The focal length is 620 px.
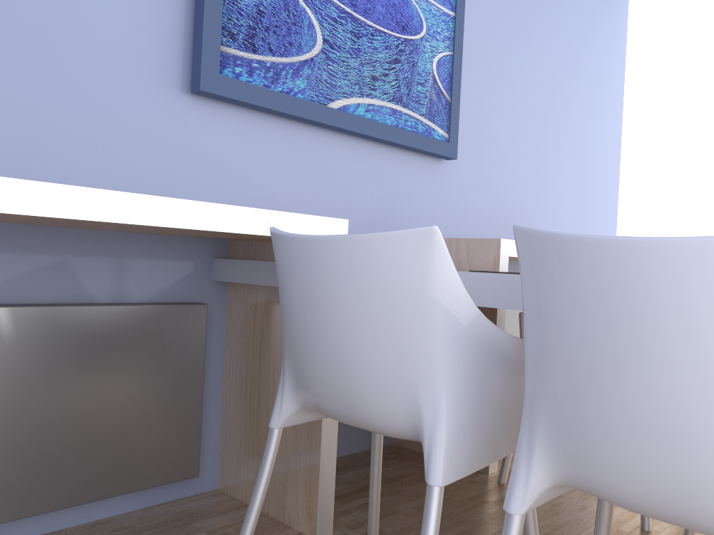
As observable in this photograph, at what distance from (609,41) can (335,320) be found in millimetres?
3555

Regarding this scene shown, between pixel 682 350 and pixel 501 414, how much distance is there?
0.49 m

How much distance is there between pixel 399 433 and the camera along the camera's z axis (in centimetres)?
111

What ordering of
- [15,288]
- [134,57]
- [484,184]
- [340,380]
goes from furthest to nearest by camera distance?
1. [484,184]
2. [134,57]
3. [15,288]
4. [340,380]

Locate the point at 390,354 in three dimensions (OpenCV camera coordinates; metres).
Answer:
(0.06, 0.15, 1.06)

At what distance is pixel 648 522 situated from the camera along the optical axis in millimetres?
1779

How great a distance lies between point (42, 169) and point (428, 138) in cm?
147

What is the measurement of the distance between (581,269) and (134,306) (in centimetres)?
122

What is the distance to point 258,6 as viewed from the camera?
1885 mm

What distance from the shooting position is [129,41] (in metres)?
1.67

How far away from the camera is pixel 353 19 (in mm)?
2177

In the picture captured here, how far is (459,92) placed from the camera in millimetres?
2640

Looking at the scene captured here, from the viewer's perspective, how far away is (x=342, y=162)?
226 centimetres

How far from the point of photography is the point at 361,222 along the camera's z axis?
7.70ft

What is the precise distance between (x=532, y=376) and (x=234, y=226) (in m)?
0.77

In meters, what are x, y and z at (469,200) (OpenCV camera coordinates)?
(0.52, -0.31, 2.85)

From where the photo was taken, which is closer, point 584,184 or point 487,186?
point 487,186

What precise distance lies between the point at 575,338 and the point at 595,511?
135cm

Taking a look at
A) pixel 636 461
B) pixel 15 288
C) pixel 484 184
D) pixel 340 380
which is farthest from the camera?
pixel 484 184

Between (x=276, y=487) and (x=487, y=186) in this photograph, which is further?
(x=487, y=186)

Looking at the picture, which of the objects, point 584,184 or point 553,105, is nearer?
point 553,105

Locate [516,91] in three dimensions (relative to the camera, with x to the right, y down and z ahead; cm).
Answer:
(80, -88, 310)

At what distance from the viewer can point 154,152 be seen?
1736mm
